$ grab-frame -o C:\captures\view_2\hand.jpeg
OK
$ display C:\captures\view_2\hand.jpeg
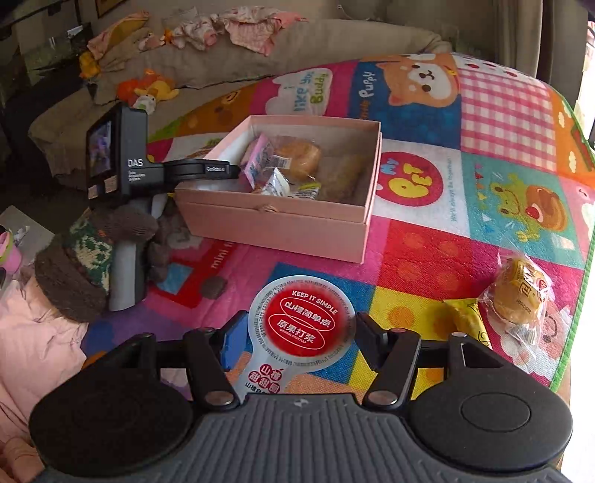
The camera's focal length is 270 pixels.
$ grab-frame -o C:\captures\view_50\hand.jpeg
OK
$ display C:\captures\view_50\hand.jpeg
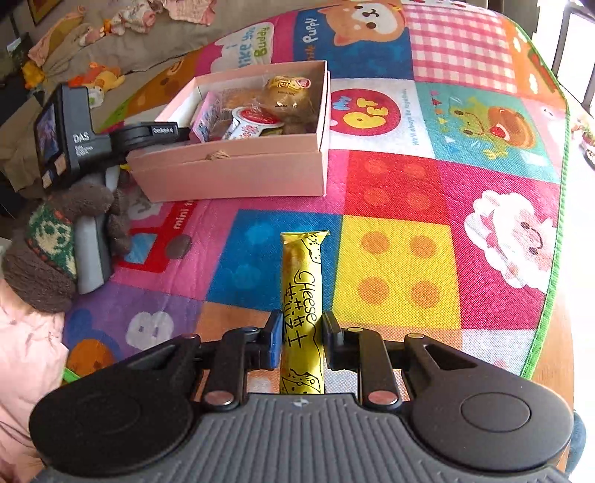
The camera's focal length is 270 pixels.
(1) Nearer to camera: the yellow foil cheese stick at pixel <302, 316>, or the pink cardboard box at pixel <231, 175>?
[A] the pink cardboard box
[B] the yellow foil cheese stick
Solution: [B]
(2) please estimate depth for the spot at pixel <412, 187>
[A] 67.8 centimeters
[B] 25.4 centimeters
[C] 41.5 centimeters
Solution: [B]
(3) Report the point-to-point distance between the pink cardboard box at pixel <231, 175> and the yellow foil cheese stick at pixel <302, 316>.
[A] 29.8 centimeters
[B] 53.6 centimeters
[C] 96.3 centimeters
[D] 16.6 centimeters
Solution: [D]
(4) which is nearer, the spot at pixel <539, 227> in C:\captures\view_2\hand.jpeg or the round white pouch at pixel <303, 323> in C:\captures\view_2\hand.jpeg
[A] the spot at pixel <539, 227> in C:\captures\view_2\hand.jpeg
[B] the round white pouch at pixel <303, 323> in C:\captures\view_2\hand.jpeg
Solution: [B]
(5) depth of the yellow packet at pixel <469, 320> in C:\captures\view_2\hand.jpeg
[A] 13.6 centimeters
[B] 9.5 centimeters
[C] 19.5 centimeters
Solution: [C]
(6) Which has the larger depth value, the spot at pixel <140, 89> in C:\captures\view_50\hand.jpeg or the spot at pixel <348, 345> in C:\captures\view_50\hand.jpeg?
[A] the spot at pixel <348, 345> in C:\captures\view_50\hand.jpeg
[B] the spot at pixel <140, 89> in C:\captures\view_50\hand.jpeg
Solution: [B]
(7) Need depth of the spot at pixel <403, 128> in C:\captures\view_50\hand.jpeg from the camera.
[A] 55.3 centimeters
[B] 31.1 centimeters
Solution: [B]
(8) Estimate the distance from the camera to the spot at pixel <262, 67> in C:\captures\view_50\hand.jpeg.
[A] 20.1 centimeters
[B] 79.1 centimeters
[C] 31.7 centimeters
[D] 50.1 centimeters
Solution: [C]
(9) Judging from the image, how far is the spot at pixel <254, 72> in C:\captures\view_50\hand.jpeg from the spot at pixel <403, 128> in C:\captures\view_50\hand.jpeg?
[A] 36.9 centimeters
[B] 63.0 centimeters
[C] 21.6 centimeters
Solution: [C]
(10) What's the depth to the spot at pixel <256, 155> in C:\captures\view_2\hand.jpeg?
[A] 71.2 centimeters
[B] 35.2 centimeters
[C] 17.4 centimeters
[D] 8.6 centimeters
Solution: [B]
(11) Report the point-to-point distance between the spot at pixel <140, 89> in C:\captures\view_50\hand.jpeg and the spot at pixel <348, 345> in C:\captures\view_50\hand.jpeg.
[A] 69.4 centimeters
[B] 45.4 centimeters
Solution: [A]
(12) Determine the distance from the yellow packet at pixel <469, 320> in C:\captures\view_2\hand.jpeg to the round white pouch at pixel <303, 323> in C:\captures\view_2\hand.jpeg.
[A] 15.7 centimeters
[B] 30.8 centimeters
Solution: [A]
